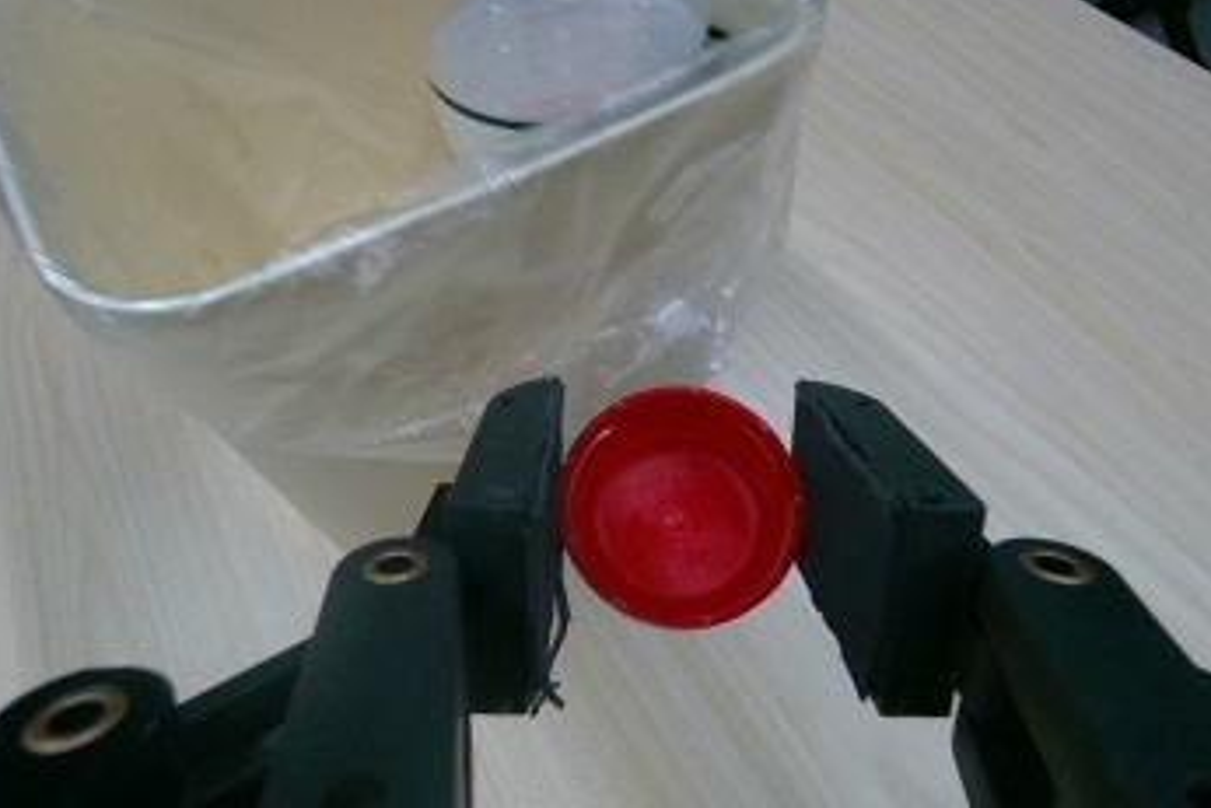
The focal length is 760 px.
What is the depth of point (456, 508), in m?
0.073
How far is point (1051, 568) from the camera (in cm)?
6.9
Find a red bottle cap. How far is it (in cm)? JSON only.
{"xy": [677, 494], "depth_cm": 9.4}
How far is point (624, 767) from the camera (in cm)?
20.8
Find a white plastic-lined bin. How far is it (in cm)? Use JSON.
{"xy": [397, 320], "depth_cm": 13.4}
